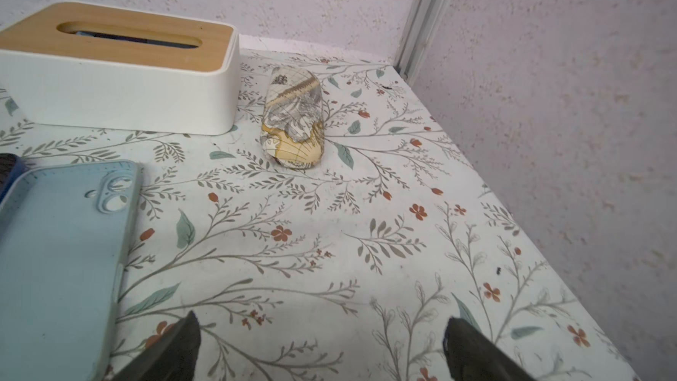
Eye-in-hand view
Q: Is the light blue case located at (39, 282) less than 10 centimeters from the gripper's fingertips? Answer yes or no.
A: No.
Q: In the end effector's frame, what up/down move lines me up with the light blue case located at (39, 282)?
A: Down 2.5 centimeters.
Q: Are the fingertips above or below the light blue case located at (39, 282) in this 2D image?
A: Below.
